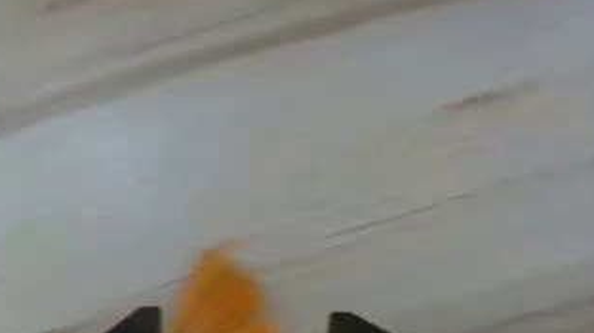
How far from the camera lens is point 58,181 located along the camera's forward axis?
14.5 centimetres

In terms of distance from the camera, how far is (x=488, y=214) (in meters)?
0.156

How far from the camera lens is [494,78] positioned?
0.160 meters

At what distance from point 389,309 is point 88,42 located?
9.7cm

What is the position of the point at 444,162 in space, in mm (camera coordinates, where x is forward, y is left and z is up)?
(156, -34, 0)

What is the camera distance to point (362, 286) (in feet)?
0.493

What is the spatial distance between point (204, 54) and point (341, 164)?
4.3 cm

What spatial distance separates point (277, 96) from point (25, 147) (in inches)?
2.47

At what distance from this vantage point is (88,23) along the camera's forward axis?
15.0 cm

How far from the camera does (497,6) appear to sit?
162mm

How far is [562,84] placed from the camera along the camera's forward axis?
162 millimetres

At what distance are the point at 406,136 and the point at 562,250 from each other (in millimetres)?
45

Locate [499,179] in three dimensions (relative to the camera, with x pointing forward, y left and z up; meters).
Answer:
(0.157, -0.047, -0.004)

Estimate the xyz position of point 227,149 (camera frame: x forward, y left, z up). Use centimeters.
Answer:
(15.0, 1.7, 0.4)

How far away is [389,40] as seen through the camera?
0.519 feet

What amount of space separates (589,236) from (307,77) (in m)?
0.076

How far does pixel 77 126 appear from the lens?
0.147m

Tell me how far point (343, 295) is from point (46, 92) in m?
0.088
